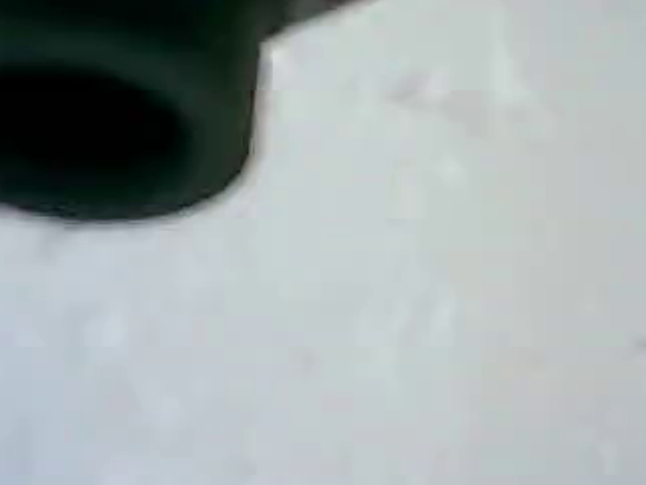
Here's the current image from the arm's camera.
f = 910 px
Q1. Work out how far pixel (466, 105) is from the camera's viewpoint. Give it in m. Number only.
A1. 0.211

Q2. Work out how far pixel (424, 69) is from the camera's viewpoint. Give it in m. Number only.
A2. 0.211

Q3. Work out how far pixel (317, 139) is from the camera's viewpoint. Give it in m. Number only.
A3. 0.219

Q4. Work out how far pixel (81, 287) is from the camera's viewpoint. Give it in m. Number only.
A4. 0.239

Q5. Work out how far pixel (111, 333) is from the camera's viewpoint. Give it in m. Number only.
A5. 0.241

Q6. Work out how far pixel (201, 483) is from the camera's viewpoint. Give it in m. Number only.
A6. 0.249

